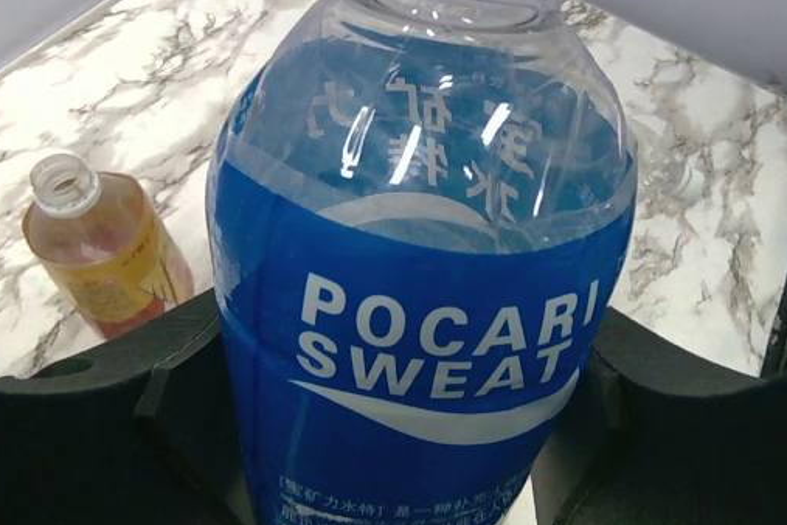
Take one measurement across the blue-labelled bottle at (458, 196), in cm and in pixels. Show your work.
Physical span ≈ 5.4 cm
Endpoints: (208, 196), (634, 196)
Span in the image = 634 - 208 = 426 px
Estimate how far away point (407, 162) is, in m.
0.065
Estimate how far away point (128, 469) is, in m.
0.063
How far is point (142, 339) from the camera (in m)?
0.087
